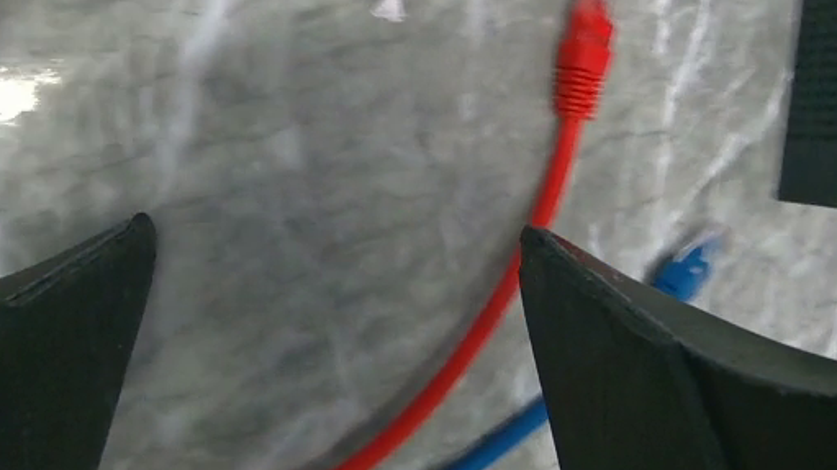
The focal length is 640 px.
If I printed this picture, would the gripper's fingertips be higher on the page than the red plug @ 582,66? no
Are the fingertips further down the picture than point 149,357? no
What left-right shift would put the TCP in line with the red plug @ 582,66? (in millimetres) right by 69 mm
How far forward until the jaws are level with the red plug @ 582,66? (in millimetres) 58 mm
